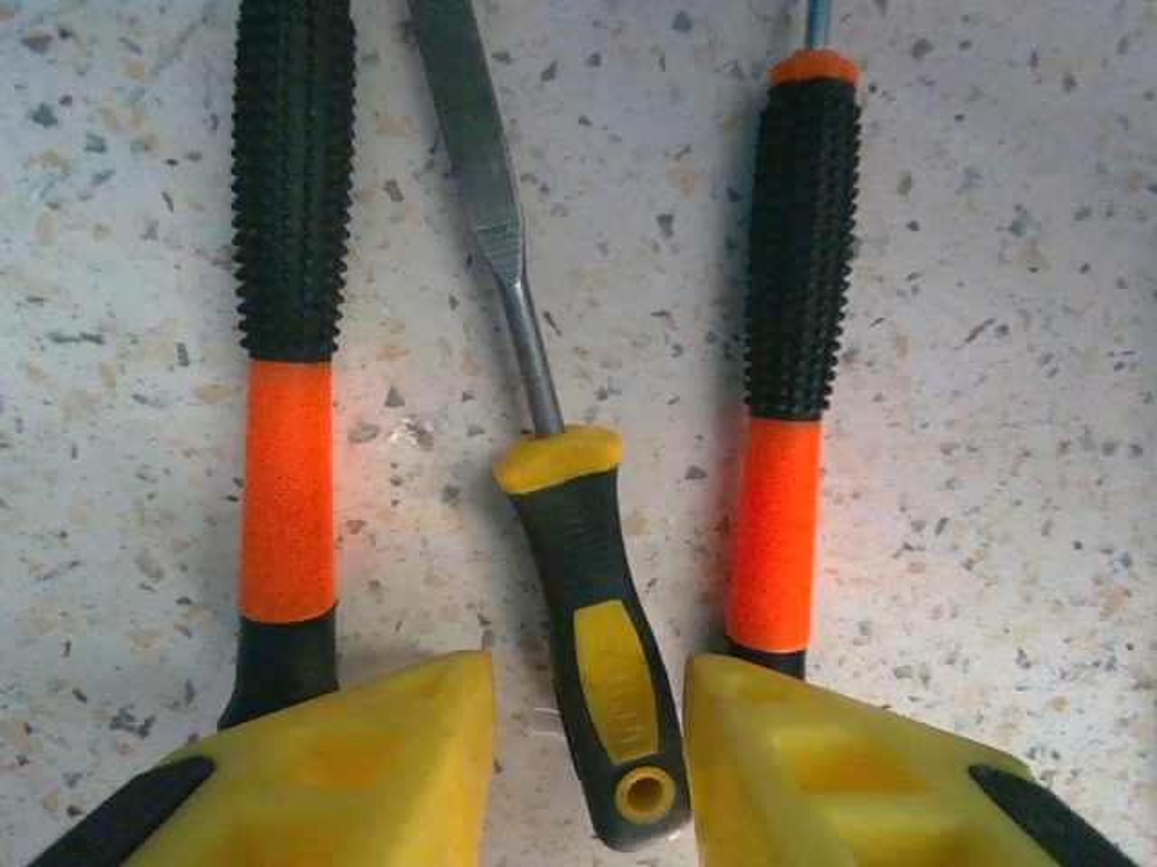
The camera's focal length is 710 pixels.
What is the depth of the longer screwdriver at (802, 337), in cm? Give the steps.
Real span ≈ 1.2 cm
Edge pixels: (747, 333), (837, 340)
Span in pixels = sqrt((837 - 747)^2 + (340 - 333)^2) = 90 px
Depth = focal length * real span / span in pixels = 710 * 1.2 / 90 = 9.5 cm
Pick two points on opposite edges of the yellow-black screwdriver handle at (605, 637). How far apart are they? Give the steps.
Real span ≈ 1.4 cm
Edge pixels: (549, 653), (647, 626)
Span in pixels = sqrt((647 - 549)^2 + (653 - 626)^2) = 102 px
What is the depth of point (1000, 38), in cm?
10.0
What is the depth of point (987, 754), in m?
0.065
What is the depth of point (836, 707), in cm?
7.3
